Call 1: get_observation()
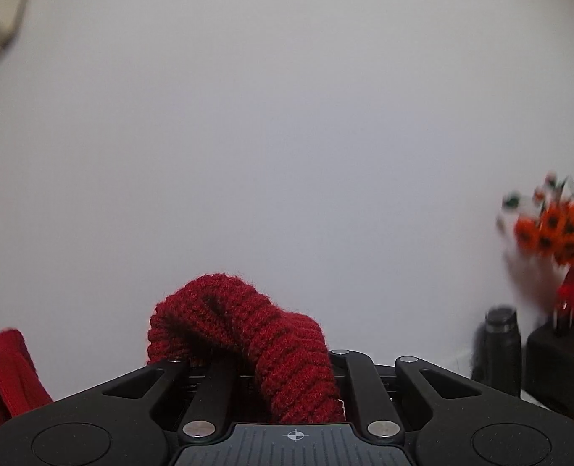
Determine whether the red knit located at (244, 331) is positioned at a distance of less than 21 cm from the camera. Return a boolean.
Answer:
True
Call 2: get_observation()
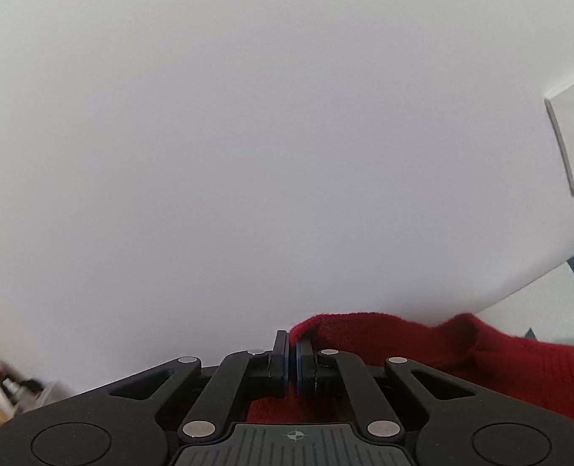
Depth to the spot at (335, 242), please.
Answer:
24.8 cm
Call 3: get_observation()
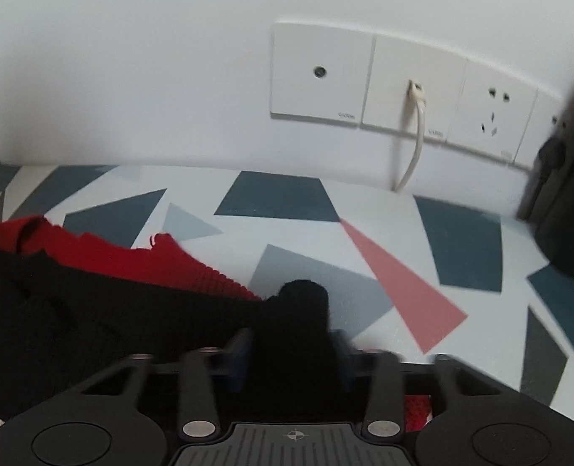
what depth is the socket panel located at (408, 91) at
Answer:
24.9 cm
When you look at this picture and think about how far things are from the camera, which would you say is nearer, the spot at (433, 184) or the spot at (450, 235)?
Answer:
The spot at (450, 235)
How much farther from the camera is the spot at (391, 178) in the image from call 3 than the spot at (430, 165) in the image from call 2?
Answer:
11.4 cm
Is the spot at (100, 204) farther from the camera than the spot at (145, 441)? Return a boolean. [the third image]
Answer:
True
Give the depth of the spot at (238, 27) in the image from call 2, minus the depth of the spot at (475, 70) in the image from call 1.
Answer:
-38.3 cm
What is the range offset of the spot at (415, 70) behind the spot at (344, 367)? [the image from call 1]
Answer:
46.6 cm
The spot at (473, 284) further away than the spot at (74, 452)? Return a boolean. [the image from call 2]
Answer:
True
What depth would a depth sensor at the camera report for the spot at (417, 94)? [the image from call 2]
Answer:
17.5 cm
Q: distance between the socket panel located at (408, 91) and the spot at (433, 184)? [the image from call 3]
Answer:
10.7 cm
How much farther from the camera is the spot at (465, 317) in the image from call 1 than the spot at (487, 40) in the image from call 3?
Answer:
35.6 cm
